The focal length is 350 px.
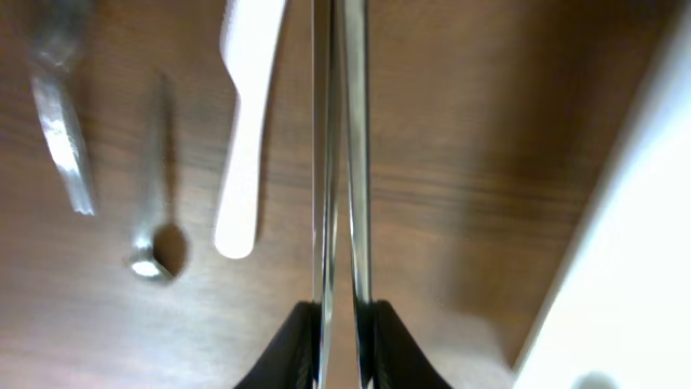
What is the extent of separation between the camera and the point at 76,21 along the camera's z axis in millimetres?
157

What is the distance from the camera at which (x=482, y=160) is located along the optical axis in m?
0.162

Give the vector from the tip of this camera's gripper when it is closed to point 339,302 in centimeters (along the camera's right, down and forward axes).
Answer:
(-0.3, 3.1, 11.8)

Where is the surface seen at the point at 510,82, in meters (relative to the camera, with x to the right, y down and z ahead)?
(0.068, -0.047, 0.146)

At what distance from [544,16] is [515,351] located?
18.5cm

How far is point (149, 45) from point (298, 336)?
0.499 feet

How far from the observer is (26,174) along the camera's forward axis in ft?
0.659

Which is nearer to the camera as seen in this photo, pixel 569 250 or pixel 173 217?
pixel 569 250

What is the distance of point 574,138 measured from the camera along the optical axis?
0.499 ft

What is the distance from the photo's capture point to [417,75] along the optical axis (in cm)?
14.9

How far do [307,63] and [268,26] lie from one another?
21 mm

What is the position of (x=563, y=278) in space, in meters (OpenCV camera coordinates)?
(0.116, 0.044, 0.185)

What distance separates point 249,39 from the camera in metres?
0.149

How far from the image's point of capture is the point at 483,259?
0.187 meters

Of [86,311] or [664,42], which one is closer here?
[664,42]

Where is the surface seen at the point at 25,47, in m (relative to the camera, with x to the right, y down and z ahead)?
(-0.153, -0.071, 0.166)

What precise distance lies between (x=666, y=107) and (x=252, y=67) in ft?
0.571

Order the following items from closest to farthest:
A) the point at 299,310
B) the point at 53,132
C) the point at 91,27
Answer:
the point at 299,310, the point at 91,27, the point at 53,132

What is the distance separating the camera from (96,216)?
0.683ft

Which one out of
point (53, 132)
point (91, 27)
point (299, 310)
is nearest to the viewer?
point (299, 310)

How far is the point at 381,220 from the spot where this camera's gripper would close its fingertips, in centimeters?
9.3

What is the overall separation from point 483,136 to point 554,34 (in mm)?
47

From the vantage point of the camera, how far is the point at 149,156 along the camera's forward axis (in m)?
0.184

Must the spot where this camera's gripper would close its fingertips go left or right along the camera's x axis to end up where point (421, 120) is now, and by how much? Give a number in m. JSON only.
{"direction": "right", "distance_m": 0.035}

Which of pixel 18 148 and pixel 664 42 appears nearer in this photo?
pixel 664 42

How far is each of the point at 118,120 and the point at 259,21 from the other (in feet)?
0.305

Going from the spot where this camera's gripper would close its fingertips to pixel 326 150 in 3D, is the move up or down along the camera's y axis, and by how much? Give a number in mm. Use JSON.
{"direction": "up", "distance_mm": 55}
